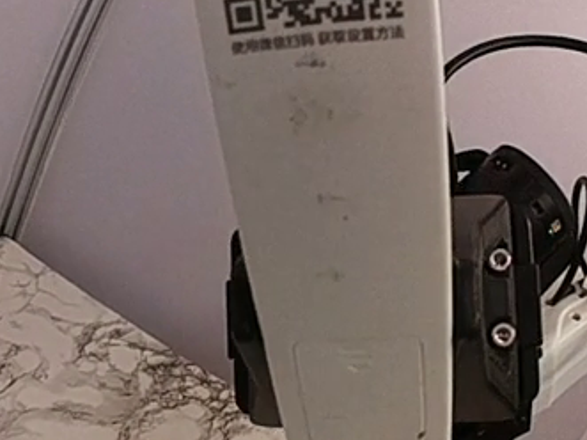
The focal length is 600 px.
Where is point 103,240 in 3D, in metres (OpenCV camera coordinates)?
(-0.261, 0.027, 0.796)

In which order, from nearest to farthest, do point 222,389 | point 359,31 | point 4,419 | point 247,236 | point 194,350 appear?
point 359,31, point 247,236, point 4,419, point 222,389, point 194,350

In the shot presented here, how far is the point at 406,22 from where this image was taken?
3.14 inches

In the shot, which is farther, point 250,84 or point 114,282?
point 114,282

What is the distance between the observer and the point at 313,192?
0.314 feet

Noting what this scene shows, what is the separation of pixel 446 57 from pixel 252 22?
0.62m

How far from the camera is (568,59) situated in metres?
0.62

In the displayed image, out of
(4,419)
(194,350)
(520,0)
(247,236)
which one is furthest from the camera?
(194,350)

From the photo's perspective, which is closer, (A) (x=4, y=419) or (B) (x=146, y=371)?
(A) (x=4, y=419)

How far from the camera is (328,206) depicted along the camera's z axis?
96 millimetres

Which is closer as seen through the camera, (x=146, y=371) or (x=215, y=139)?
(x=146, y=371)

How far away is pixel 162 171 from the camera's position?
76.2 cm

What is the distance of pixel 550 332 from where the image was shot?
306 millimetres

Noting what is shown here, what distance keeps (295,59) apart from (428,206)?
31mm

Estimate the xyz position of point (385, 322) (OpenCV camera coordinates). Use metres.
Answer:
(0.017, 0.018, 0.106)

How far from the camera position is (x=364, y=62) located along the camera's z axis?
84mm

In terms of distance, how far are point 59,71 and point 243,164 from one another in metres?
0.76

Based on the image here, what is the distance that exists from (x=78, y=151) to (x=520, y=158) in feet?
2.19

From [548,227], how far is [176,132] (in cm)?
57.4

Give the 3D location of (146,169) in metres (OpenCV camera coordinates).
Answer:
(-0.193, -0.066, 0.768)

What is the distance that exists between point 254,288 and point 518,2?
2.102ft

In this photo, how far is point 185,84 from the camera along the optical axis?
74.1cm

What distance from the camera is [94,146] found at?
784 millimetres
